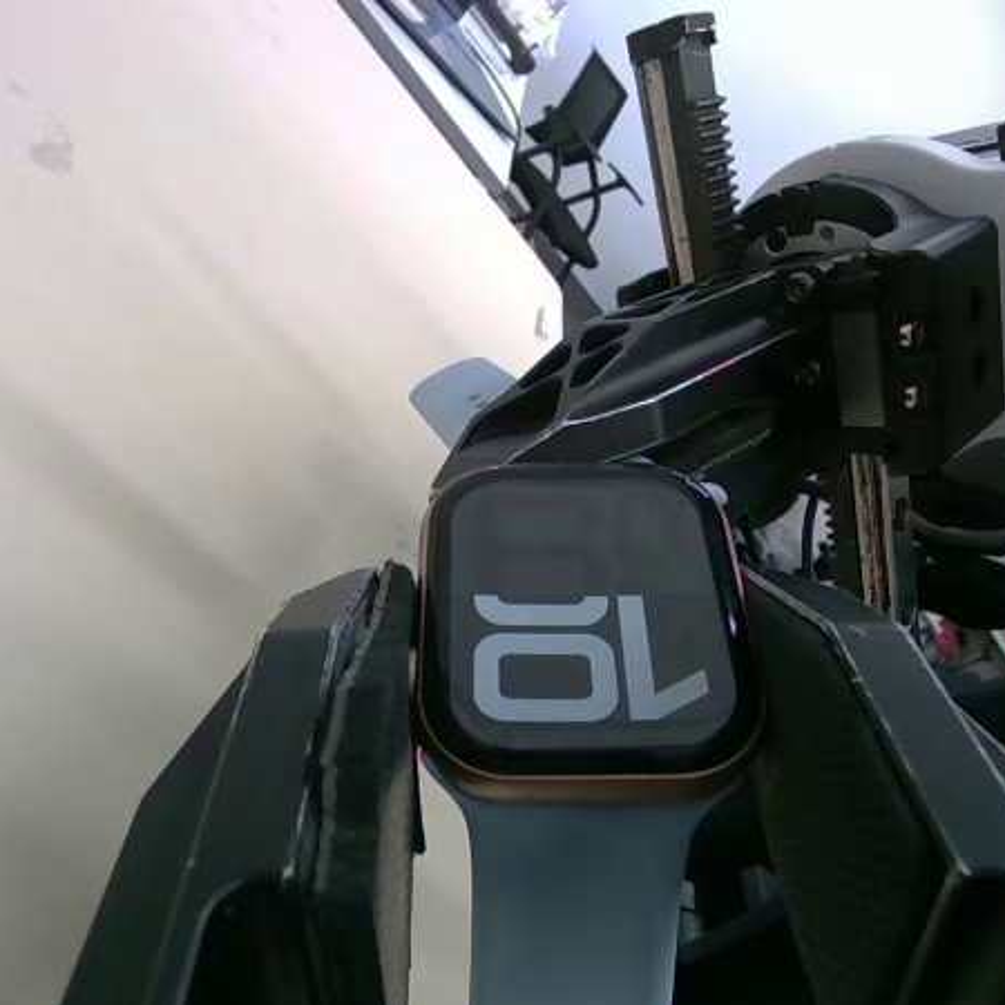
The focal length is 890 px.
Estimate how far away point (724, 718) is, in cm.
8.1
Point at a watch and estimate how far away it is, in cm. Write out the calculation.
Pixel: (584, 651)
Opposite edges: (432, 768), (740, 768)
Size in the image = 740 - 432 = 308 px
Real size ≈ 2.8 cm
Depth = focal length · real size / size in the image = 890 · 2.8 / 308 = 8.1 cm
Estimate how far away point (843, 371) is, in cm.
15.1
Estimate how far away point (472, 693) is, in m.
0.083
